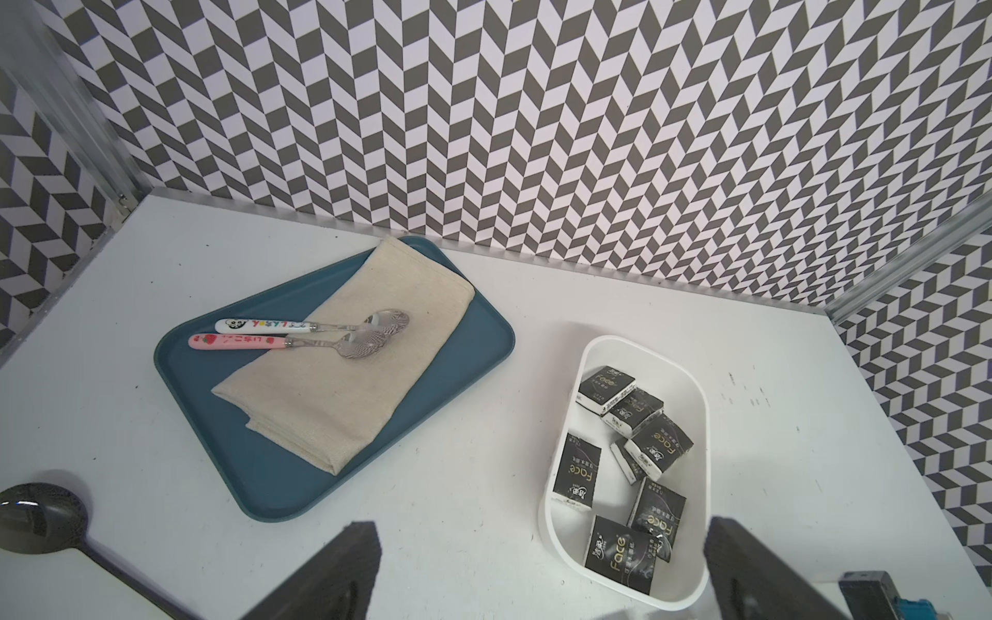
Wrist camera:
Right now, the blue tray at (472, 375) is 33.4 cm from the gripper tips.
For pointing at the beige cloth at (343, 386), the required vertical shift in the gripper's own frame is down.
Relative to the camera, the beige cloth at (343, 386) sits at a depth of 37.1 cm.
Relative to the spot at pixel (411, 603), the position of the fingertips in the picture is higher.
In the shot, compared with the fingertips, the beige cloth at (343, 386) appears higher.
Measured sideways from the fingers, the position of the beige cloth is 18.1 cm left.
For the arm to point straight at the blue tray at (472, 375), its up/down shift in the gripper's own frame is 15.9 cm down.
